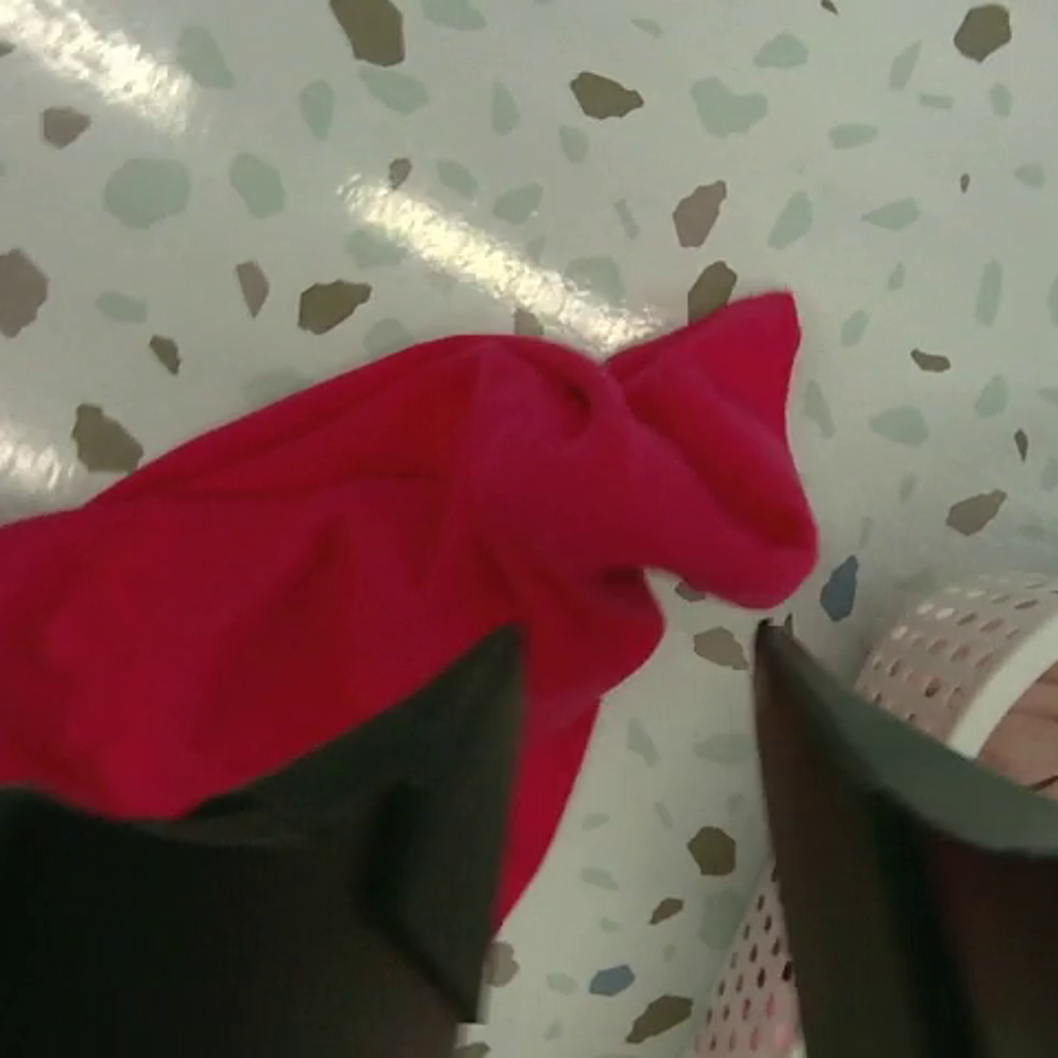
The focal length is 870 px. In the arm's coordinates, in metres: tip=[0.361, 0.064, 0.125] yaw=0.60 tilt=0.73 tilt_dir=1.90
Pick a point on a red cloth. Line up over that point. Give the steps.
Red cloth: pixel (144, 649)
Where the gripper would land: (557, 548)
Gap right in the picture ≈ -0.110 m
Gap up in the picture ≈ -0.025 m
Picture right, in the arm's axes = (cos(yaw), sin(yaw)) = (cos(0.60), sin(0.60)) = (0.825, 0.565)
Picture up, in the arm's axes = (-sin(yaw), cos(yaw)) = (-0.565, 0.825)
Move = gap right × picture right + gap up × picture up = -0.110 × (0.825, 0.565) + (-0.025) × (-0.565, 0.825) = (-0.077, -0.083) m
Target = tip + move = (0.361, 0.064) + (-0.077, -0.083) = (0.284, -0.019) m
Distance to move = √((-0.077)² + (-0.083)²) = 0.113 m
Already lined up (within 0.02 m)? 0.113 ≥ 0.02, so no
